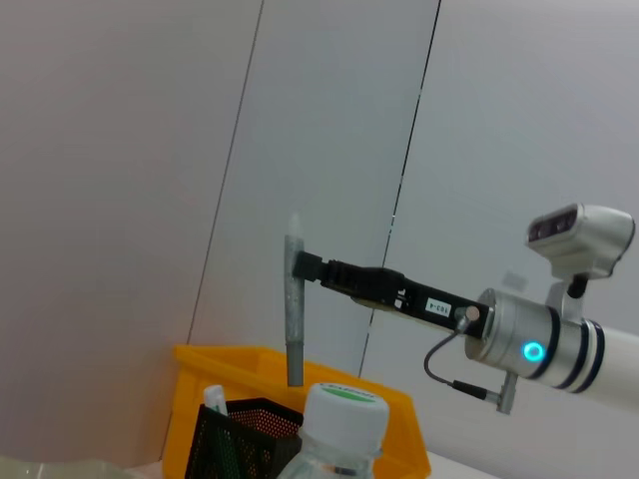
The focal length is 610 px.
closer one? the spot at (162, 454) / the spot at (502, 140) the spot at (162, 454)
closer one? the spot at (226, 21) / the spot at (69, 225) the spot at (69, 225)
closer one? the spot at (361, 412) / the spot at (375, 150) the spot at (361, 412)
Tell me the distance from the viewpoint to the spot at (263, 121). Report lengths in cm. ~65 centimeters
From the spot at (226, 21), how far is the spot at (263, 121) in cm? ~11 centimeters
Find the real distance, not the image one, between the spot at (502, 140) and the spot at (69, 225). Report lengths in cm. ~64 centimeters
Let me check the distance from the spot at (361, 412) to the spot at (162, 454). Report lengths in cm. ~44 centimeters
